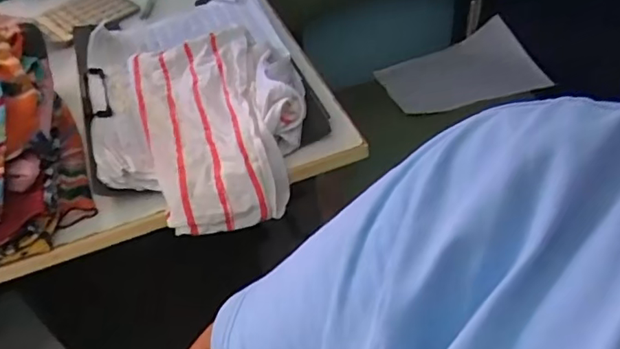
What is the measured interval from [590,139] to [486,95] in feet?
2.85

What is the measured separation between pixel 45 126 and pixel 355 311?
0.41 m

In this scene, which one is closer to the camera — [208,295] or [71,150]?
[71,150]

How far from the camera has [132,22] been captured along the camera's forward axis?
0.74m

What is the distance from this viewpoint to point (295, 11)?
990mm

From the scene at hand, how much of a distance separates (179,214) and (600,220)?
36.9 cm

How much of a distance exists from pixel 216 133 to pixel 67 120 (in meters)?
0.19

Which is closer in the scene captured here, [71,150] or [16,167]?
[16,167]

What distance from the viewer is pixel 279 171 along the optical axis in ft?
1.73

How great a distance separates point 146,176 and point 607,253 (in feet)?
1.36

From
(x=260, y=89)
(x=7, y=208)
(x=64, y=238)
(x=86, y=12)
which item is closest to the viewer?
(x=7, y=208)

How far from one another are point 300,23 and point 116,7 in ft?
1.23

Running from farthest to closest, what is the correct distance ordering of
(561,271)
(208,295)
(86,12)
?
(208,295)
(86,12)
(561,271)

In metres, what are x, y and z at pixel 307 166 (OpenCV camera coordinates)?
(-0.002, -0.008, 0.536)

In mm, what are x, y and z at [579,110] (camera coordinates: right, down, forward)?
(107, -26, 219)

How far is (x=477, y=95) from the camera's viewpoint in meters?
1.03

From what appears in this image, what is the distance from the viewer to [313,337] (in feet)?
0.92

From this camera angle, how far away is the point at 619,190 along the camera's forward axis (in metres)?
0.20

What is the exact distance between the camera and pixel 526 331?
199 millimetres

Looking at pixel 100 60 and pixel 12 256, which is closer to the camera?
pixel 12 256

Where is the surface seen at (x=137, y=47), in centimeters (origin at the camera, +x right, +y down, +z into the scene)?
(-21.9, -16.1, 70.0)

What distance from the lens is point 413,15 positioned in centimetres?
116.4

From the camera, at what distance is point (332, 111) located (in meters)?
0.57
